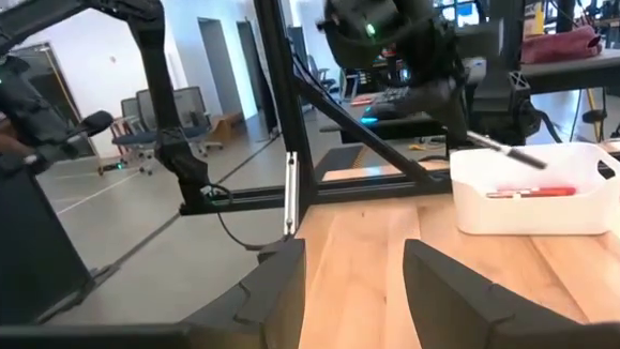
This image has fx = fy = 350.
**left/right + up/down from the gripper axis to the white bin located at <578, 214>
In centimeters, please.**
Right 29.6 cm, down 11.2 cm

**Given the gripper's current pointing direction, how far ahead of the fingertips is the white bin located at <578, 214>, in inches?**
11.3 in

